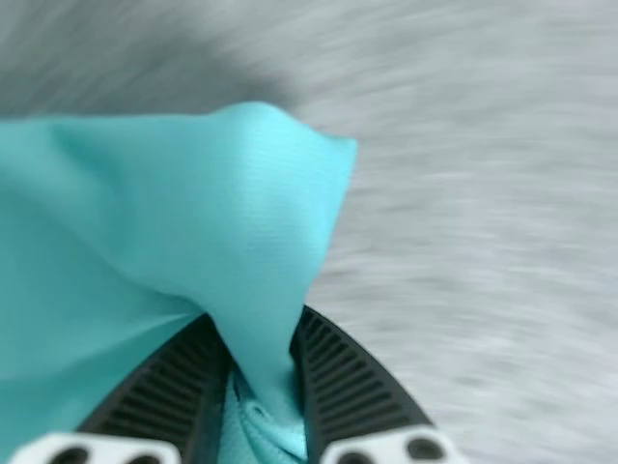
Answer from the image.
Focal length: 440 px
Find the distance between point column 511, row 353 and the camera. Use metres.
0.161 metres
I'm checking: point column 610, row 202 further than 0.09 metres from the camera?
yes
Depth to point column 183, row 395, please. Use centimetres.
9.1 centimetres
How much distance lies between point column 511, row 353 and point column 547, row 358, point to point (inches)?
0.5 inches
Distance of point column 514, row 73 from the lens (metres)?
0.149 metres
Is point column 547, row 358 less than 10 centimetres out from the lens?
no
